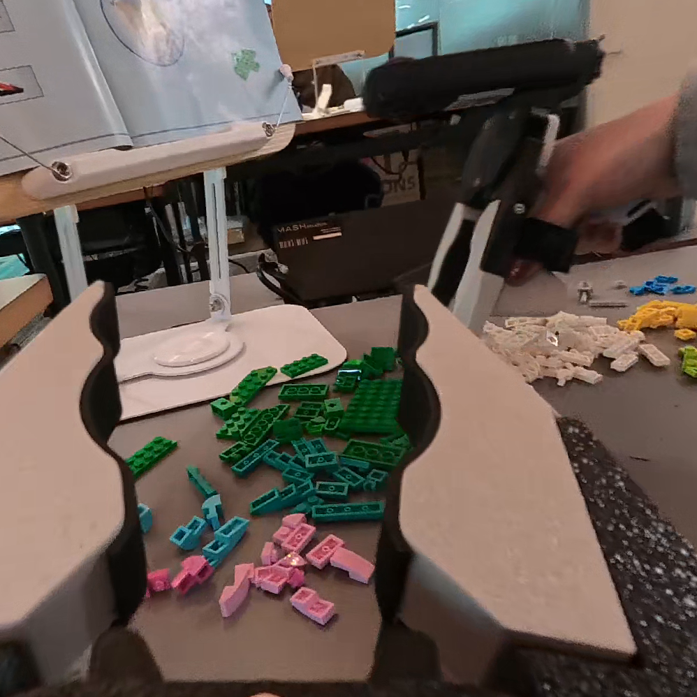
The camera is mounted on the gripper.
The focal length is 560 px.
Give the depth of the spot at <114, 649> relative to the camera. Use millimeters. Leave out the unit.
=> 55
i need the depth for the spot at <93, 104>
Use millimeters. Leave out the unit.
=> 327
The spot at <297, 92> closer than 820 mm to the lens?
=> nope
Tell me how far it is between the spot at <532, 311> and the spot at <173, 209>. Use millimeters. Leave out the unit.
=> 2218
